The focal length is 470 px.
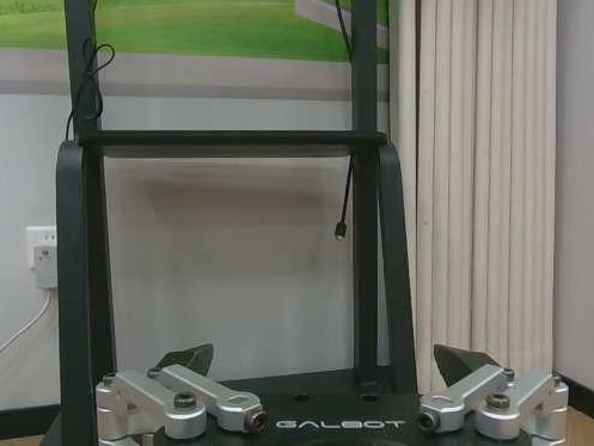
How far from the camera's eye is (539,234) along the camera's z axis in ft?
3.421

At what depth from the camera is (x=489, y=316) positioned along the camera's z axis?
1018 millimetres

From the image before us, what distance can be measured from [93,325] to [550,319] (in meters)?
0.989

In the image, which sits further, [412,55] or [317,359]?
[317,359]

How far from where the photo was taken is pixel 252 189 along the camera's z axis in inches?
40.45

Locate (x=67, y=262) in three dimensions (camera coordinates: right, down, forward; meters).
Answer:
(-0.348, 0.060, 0.706)

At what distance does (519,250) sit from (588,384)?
1.057 ft

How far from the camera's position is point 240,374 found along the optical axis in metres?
1.044

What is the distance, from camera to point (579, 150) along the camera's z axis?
3.221ft

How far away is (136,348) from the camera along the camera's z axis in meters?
0.988

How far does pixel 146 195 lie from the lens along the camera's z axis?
38.46 inches

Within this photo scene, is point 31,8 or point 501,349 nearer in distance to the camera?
point 31,8

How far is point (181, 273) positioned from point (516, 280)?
2.437ft

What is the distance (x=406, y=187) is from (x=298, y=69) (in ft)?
1.147

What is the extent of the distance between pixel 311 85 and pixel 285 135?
0.357 meters

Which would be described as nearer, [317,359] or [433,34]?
[433,34]

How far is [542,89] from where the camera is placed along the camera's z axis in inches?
40.27

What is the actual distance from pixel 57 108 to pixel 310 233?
1.887 feet

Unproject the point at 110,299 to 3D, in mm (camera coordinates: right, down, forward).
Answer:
(-358, 147, 892)

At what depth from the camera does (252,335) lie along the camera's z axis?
1047 mm

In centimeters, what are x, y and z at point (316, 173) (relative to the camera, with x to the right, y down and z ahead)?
(4.3, -11.0, 105.9)
